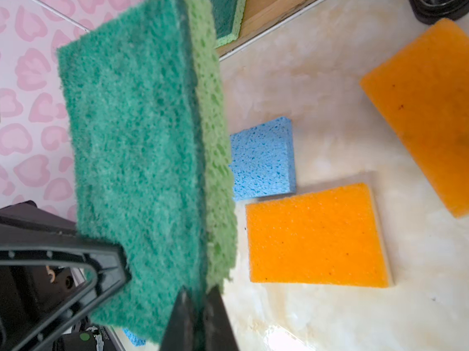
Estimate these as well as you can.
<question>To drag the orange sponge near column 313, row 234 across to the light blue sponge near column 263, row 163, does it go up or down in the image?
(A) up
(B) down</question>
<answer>A</answer>
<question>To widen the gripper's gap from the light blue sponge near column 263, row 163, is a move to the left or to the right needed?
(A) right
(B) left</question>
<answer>B</answer>
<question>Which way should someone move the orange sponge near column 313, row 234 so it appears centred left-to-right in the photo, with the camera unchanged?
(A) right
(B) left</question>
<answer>B</answer>
